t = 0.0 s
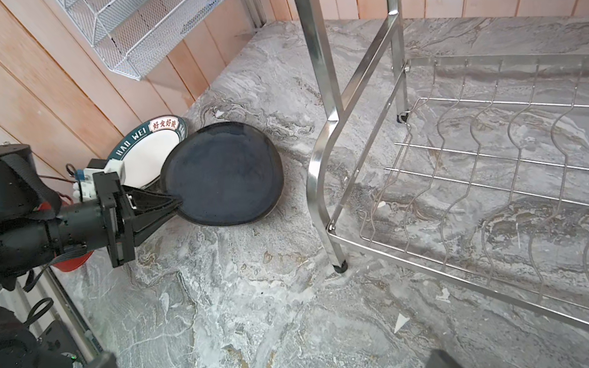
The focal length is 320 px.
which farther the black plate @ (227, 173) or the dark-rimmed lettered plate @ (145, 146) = The dark-rimmed lettered plate.
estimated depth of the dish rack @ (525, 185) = 360 millimetres.
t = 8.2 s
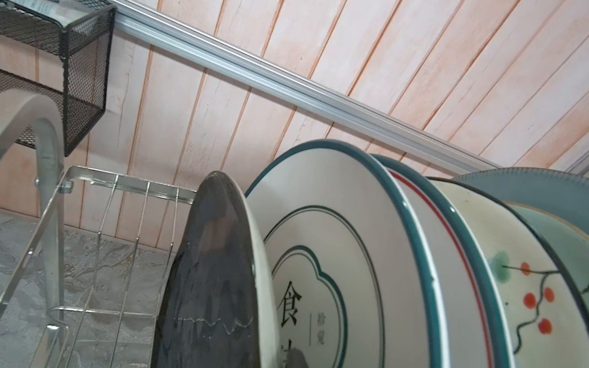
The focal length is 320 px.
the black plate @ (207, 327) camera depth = 137 millimetres.
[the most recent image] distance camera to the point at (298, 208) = 181 millimetres.
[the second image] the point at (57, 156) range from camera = 192 millimetres.
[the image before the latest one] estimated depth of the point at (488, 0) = 548 millimetres.
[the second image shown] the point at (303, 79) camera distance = 444 millimetres.
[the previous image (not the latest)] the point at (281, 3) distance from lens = 781 millimetres.
